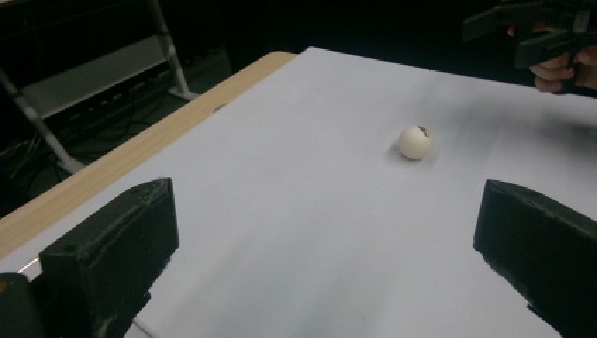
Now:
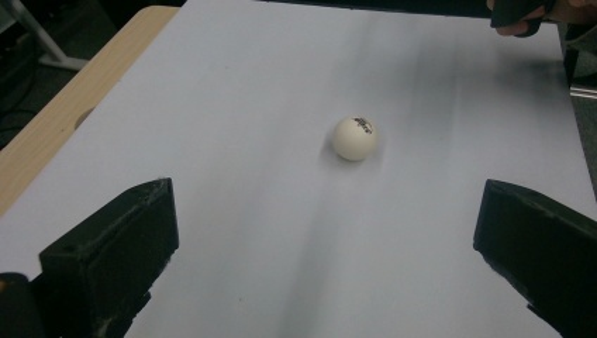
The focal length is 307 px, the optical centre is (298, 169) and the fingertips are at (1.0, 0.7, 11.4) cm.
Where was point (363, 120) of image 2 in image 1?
[425, 128]
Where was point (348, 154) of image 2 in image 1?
[408, 153]
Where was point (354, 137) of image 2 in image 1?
[415, 139]
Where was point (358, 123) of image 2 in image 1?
[420, 129]
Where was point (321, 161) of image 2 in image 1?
[386, 157]
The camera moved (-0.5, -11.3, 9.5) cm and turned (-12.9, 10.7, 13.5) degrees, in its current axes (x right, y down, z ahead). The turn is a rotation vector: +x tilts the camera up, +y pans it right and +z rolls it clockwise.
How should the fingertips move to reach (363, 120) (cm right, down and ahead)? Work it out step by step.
In image 1: (425, 128)
Lens distortion: small
Corrected for the turn = (425, 128) rotated by (12.9, -10.7, -13.5) degrees = (347, 36)
Shift in y = 36 - 120 = -84 px
Pixels from centre = 36 - 169 = -133 px
Depth = (focal length * move down - pixels from centre * move ahead) / shift = (307 * (-11.3) - (-133) * 9.5) / (-84) = (-3469.1 - (-1263.5)) / (-84) = -2205.6 / (-84) = 26.3 cm
Right of the camera = (x - centre x) * depth / focal length = (363 - 298) * 26.3 / 307 = 5.6 cm
Down from the camera = (y - centre y) * depth / focal length = (120 - 169) * 26.3 / 307 = -4.2 cm
From the fingertips = (right, down, depth) - fingertips = (5.6, -4.2, 26.3) - (1.0, 0.7, 11.4) = (4.6, -4.9, 14.9) cm
Between the fingers? no
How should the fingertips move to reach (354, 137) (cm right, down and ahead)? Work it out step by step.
In image 1: (415, 139)
Lens distortion: small
Corrected for the turn = (415, 139) rotated by (12.9, -10.7, -13.5) degrees = (340, 50)
Shift in y = 50 - 137 = -87 px
Pixels from centre = 50 - 169 = -119 px
Depth = (focal length * move down - pixels from centre * move ahead) / shift = (307 * (-11.3) - (-119) * 9.5) / (-87) = (-3469.1 - (-1130.5)) / (-87) = -2338.6 / (-87) = 26.9 cm
Right of the camera = (x - centre x) * depth / focal length = (354 - 298) * 26.9 / 307 = 4.9 cm
Down from the camera = (y - centre y) * depth / focal length = (137 - 169) * 26.9 / 307 = -2.8 cm
From the fingertips = (right, down, depth) - fingertips = (4.9, -2.8, 26.9) - (1.0, 0.7, 11.4) = (3.9, -3.5, 15.5) cm
Between the fingers? no
